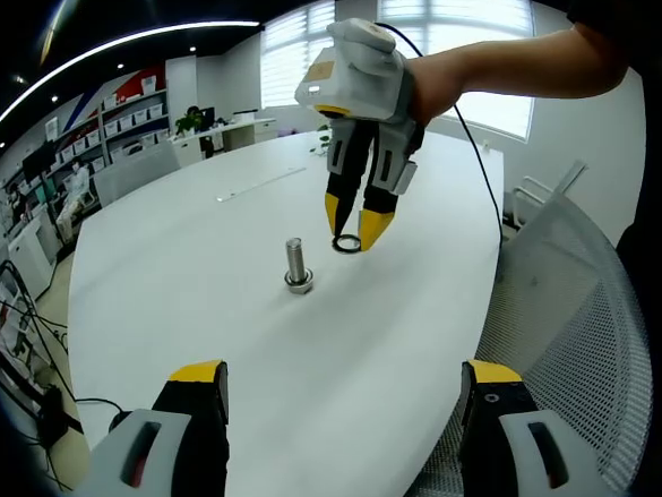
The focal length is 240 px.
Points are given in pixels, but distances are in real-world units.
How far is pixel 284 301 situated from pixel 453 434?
233 mm

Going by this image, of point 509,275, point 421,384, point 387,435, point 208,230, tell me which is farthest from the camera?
point 208,230

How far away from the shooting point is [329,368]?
20.8 centimetres

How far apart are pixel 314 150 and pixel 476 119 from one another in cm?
225.0

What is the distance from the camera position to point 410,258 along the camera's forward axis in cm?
34.6

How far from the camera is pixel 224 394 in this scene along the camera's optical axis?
8.6 centimetres

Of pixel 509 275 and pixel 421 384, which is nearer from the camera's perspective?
pixel 421 384

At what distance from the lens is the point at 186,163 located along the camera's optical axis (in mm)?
2241

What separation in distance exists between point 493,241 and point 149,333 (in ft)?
1.909

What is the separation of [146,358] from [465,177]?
3.083 feet

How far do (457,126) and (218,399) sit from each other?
9.853ft

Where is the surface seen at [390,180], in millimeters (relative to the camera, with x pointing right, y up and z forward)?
(50, 58, 193)

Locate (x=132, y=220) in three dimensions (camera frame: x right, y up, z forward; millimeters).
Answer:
(-561, 89, 504)

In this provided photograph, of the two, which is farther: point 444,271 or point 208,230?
point 208,230

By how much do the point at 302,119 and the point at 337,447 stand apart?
413.3 centimetres

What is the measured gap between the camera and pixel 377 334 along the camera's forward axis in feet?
0.784

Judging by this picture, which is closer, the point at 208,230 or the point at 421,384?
the point at 421,384

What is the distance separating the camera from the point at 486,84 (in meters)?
0.160

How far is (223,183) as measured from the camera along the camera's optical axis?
649 millimetres

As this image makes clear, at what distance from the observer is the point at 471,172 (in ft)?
2.551

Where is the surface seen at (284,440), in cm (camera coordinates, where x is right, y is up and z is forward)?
(-4.0, -15.7, 14.7)

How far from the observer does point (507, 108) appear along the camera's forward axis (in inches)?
67.54

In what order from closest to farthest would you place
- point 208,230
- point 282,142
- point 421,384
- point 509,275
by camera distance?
point 421,384, point 509,275, point 208,230, point 282,142
